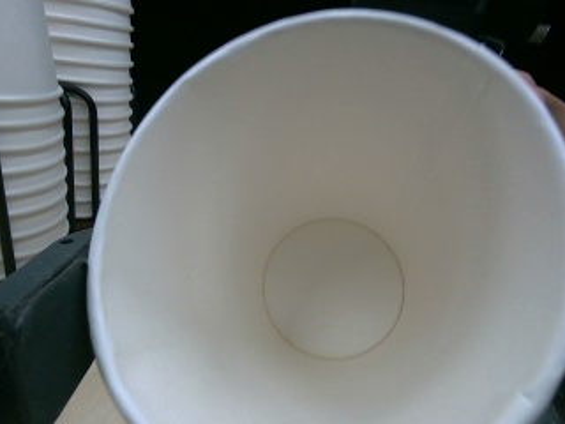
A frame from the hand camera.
Operator: So how far away from us is the spot at pixel (122, 251) in this picture in inches? Round it. Don't use digits.
Robot: three inches
Operator: What's the camera's distance to the cup at (338, 230) in inches? Round it. Don't use digits.
Robot: five inches
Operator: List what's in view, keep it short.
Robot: White cups, black wire rack, part of a hand.
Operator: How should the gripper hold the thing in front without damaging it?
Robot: Gently, without crushing the sides.
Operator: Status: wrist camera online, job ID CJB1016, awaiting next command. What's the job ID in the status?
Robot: The job ID is CJB1016.
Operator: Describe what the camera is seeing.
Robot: A close-up look into an empty white cup, with stacks of white cups in a black rack at the left.
